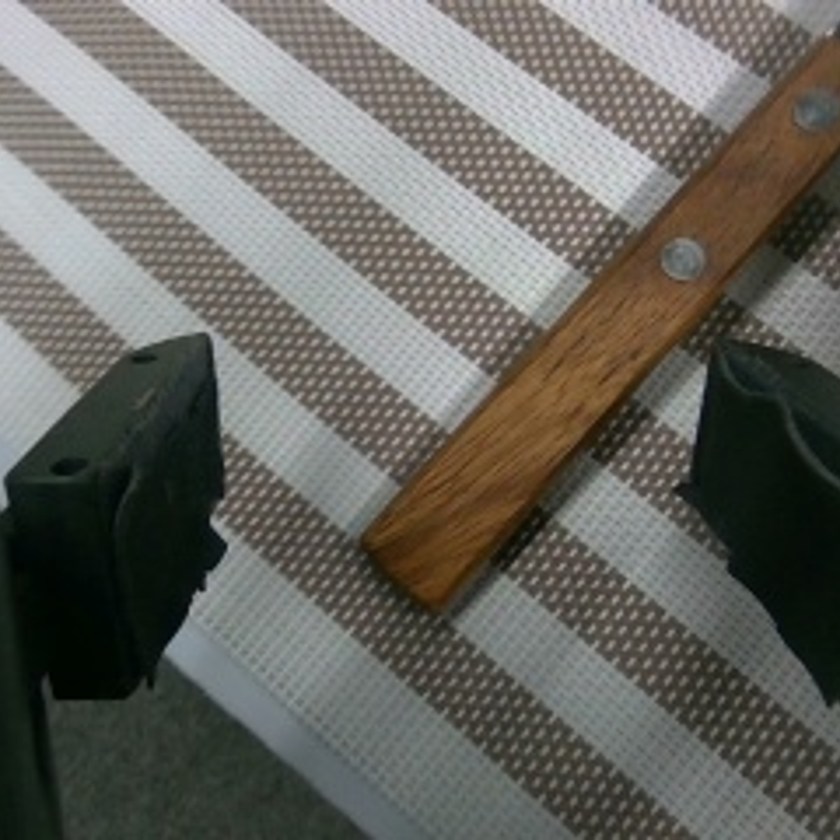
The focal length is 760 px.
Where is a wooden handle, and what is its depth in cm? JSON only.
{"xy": [463, 502], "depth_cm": 10.2}
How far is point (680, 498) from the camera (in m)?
0.117
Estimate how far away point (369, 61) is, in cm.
13.5
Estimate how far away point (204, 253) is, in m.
0.131
